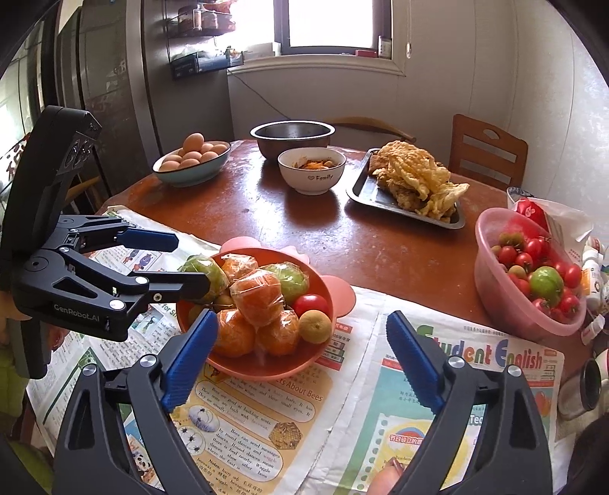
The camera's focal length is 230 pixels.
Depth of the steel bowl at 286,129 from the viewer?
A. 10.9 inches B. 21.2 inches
B
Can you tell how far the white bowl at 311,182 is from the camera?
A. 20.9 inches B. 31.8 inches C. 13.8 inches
C
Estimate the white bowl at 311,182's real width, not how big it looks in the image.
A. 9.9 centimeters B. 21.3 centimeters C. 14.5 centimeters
A
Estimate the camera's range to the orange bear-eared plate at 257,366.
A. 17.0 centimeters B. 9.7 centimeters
A
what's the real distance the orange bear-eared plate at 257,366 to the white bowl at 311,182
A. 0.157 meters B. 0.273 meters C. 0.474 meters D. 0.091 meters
B
